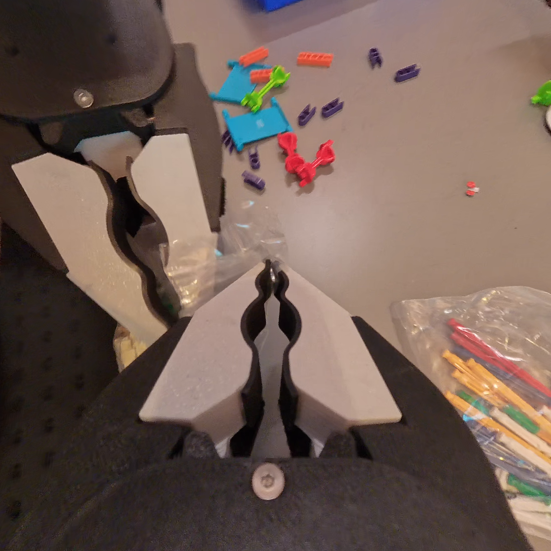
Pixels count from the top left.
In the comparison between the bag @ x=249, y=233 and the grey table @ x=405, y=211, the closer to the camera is the bag.
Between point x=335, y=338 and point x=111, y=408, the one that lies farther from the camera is point x=335, y=338.
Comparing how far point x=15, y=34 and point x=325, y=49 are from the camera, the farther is point x=325, y=49.
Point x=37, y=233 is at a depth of 0.101 m.
